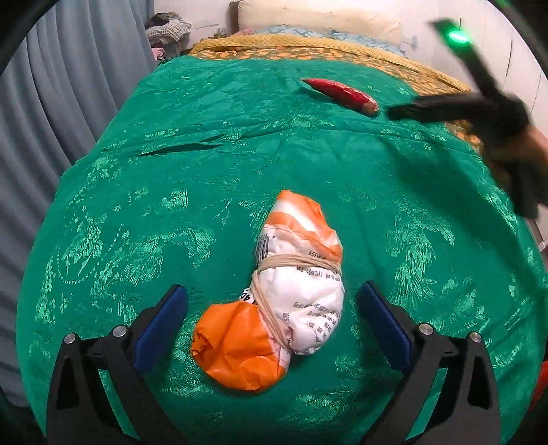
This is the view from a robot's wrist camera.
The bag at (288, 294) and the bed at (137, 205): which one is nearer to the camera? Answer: the bag
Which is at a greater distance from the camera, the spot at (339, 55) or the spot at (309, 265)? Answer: the spot at (339, 55)
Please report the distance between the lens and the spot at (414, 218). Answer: around 140 mm
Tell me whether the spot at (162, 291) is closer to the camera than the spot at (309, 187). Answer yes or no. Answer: yes
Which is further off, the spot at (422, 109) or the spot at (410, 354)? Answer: the spot at (422, 109)
